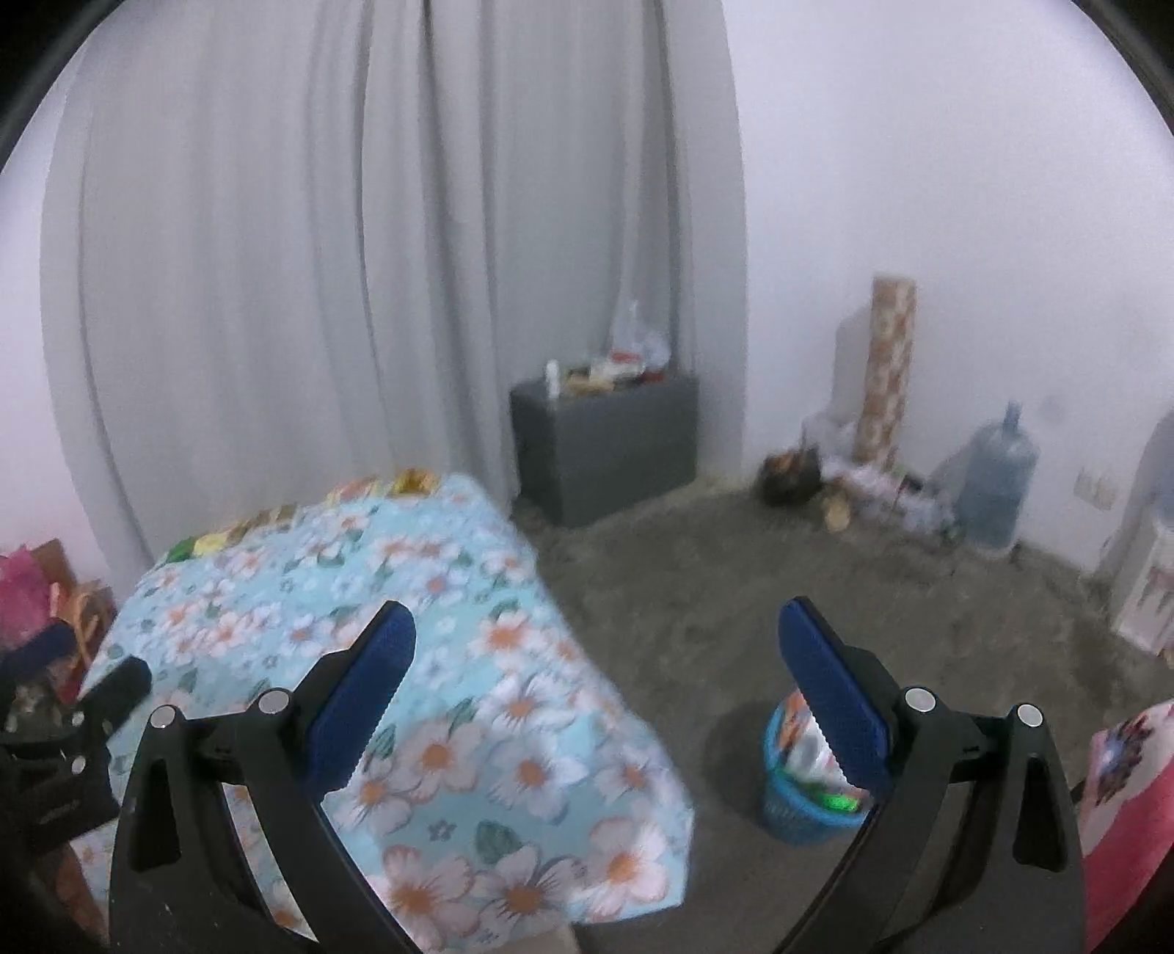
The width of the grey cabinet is 36.5 centimeters.
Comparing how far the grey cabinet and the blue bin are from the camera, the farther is the grey cabinet.
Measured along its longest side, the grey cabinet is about 57.0 centimeters.
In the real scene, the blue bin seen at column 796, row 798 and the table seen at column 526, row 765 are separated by 40.0 centimeters, point to point.
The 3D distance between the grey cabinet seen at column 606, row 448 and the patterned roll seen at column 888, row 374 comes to 95.5 centimeters.
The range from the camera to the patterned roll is 122.8 centimeters.
